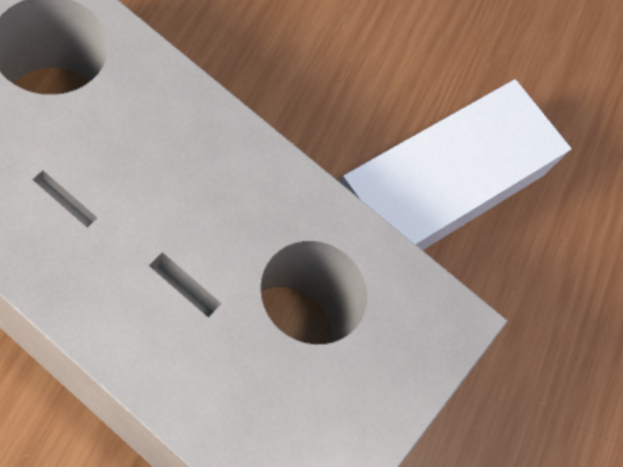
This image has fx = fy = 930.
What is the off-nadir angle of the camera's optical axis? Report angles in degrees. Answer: 26 deg
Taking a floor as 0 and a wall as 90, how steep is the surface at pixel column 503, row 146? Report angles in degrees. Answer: 0 deg
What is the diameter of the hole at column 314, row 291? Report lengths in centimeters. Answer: 4 centimeters
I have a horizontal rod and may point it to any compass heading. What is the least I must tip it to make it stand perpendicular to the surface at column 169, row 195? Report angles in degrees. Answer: 90 deg
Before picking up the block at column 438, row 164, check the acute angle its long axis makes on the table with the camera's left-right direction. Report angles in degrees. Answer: 35 deg
